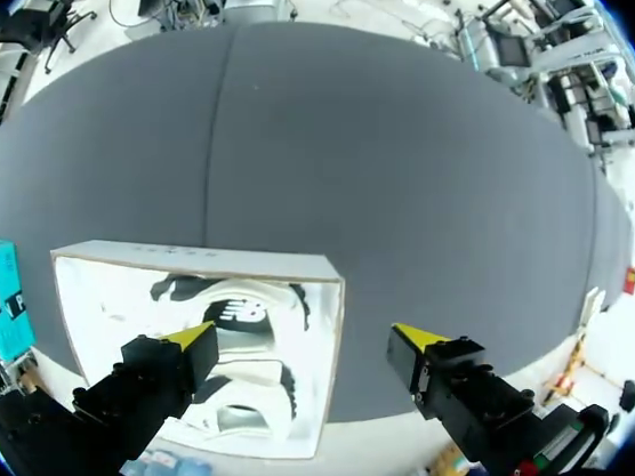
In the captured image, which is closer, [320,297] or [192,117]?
[320,297]

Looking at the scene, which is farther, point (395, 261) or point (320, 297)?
point (395, 261)

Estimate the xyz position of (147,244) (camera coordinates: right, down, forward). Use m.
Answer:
(-0.235, 0.010, 0.276)

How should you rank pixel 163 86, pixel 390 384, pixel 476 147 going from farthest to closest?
pixel 390 384, pixel 476 147, pixel 163 86

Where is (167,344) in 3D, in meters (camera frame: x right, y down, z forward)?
(-0.053, 0.038, 0.068)

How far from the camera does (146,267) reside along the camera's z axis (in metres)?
0.19

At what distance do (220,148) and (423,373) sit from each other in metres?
0.31

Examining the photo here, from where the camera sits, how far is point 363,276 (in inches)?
12.57

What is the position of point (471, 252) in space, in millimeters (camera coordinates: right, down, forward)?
(253, 24, 339)

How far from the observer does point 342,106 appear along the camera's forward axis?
289 millimetres

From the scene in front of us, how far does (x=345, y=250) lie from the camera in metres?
0.31

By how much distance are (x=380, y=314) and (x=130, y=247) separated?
14.33 inches

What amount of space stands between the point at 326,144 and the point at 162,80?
27.2cm

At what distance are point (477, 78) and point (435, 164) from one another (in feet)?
0.79

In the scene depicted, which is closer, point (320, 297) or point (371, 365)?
point (320, 297)

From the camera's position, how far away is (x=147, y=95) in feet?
0.81

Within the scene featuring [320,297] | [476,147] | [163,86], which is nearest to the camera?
[320,297]

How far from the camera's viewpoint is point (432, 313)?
0.34 m

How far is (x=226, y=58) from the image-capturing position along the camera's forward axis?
25.9 cm

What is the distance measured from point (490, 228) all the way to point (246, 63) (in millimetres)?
466

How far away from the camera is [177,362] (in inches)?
2.48

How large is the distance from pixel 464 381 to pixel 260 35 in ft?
1.39

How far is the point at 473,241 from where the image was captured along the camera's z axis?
33.7 centimetres
